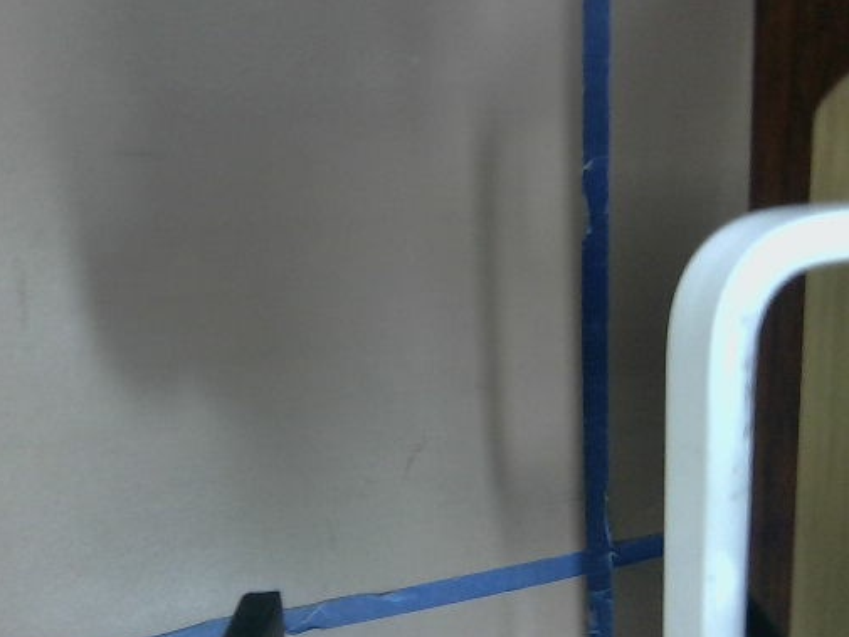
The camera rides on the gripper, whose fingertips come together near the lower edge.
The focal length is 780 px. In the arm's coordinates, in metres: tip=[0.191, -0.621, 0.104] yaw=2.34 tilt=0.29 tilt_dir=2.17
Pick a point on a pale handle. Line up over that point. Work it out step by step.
Pale handle: pixel (710, 486)
Spot straight below the gripper: (373, 457)
Offset right in the image ≈ 0.035 m
Offset up in the image ≈ 0.032 m, after correcting for the viewing angle (in raw pixels, the point is below the landing spot)
Image right, in the arm's axes = (cos(yaw), sin(yaw)) = (cos(2.34), sin(2.34)) = (-0.696, 0.718)
Image up, in the arm's axes = (-sin(yaw), cos(yaw)) = (-0.718, -0.696)
Move = offset right × image right + offset up × image up = 0.035 × (-0.696, 0.718) + 0.032 × (-0.718, -0.696) = (-0.047, 0.003) m
Target = tip + move = (0.191, -0.621) + (-0.047, 0.003) = (0.144, -0.618) m
Length of the move = √((-0.047)² + 0.003²) = 0.047 m
Lined up before the move (within 0.02 m)? 0.047 ≥ 0.02, so no
